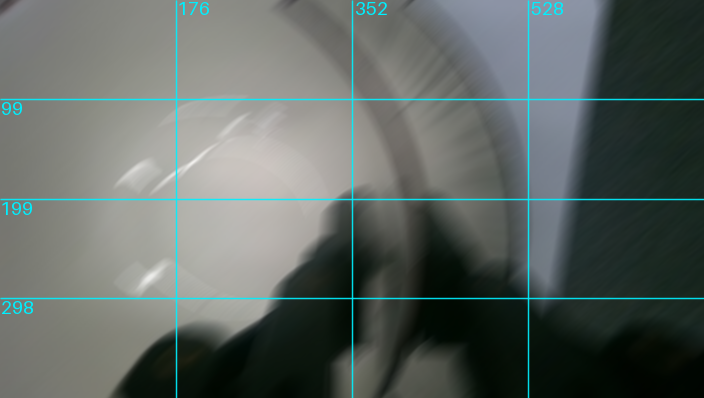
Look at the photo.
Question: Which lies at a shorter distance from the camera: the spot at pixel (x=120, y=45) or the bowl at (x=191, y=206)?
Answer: The spot at pixel (x=120, y=45) is closer.

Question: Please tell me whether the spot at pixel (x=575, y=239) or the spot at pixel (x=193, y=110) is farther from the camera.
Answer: The spot at pixel (x=575, y=239) sits farther back.

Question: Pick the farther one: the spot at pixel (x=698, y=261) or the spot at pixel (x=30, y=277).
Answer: The spot at pixel (x=698, y=261) is farther.

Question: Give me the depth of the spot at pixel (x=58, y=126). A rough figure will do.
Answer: 12 cm, roughly.

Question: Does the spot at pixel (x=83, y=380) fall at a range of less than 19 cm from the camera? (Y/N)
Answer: Y

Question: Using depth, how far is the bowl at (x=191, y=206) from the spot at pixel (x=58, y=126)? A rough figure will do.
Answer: ~5 cm

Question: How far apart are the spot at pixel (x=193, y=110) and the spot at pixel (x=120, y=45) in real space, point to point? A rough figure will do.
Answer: Best guess: 3 cm.

